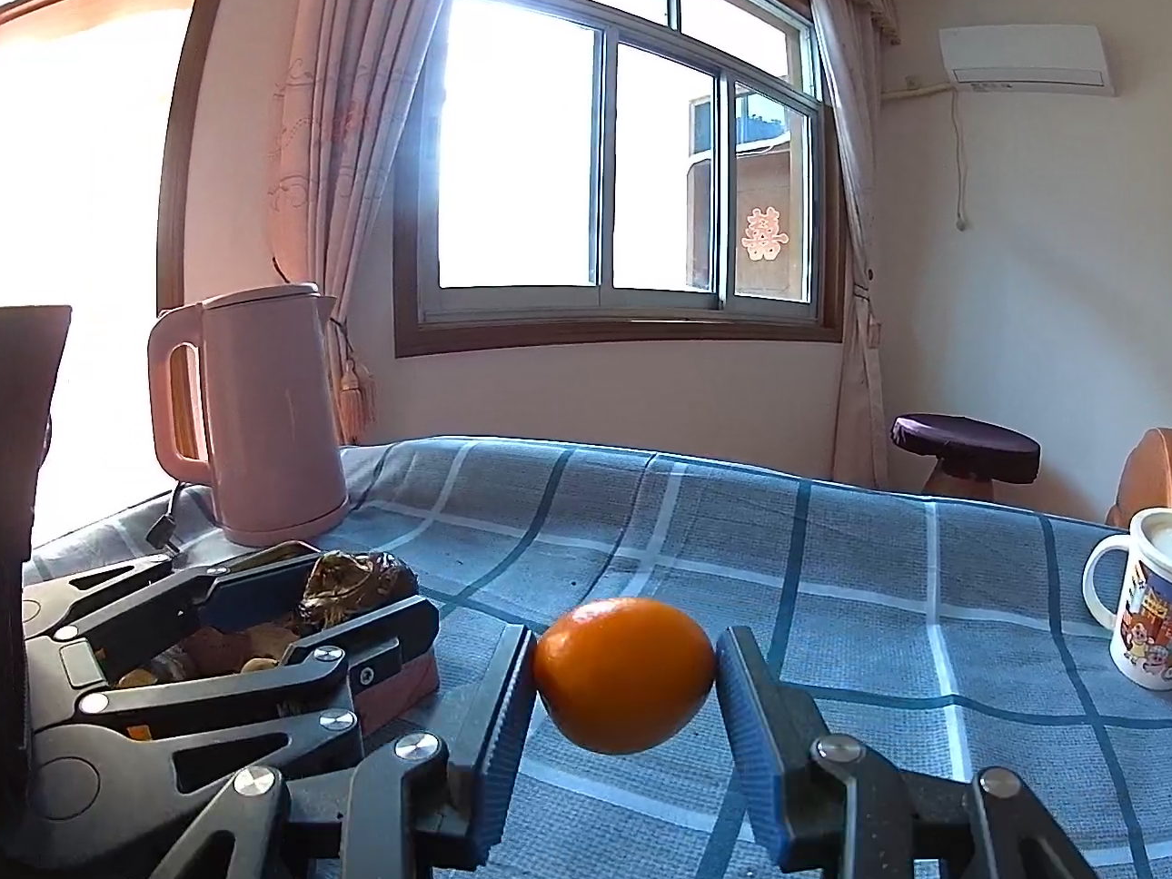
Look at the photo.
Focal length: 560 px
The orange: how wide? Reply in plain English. To fit around the orange, the fingers should spread 1.4 inches.
